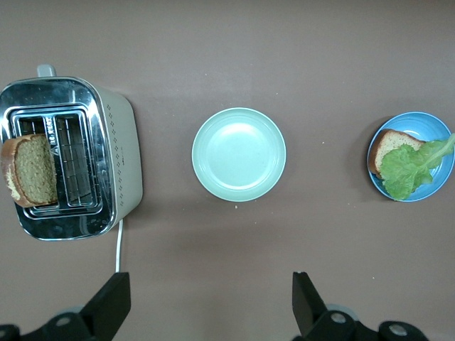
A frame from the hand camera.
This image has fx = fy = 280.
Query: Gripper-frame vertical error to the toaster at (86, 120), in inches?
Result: It's 4.7 inches up.
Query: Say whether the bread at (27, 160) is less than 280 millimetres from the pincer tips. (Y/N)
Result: N
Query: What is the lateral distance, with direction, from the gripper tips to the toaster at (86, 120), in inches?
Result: Approximately 8.0 inches to the left.
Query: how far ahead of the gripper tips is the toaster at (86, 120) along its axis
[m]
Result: 0.251 metres ahead.
